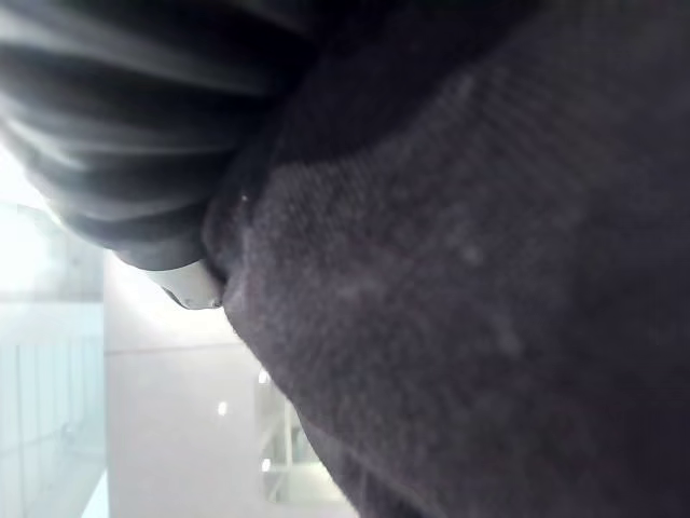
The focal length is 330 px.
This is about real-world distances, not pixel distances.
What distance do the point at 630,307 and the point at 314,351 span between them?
54 millimetres

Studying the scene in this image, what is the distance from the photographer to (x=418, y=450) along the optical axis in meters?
0.064

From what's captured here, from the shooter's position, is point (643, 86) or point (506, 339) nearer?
point (643, 86)

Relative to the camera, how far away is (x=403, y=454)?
0.213ft

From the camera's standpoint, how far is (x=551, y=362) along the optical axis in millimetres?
67

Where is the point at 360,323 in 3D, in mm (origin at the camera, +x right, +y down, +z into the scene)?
(5, 10, 65)

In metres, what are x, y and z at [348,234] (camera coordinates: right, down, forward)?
(0.002, -0.007, 0.061)

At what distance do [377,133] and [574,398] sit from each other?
0.207ft

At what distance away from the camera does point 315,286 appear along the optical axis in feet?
0.214

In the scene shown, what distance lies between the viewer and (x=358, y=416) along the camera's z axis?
67mm

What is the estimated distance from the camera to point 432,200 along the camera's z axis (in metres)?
0.059

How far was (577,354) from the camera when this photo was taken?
65mm

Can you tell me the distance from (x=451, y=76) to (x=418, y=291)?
0.036m

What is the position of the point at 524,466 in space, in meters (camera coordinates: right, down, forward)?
(0.032, 0.033, 0.055)

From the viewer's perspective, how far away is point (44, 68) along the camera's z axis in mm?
40

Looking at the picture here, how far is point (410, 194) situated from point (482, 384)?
0.045 m

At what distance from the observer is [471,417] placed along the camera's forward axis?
7.1cm

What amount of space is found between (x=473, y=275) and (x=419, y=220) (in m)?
0.022

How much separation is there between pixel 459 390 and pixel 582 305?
0.030 metres

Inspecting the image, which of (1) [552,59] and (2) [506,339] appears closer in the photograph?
(1) [552,59]
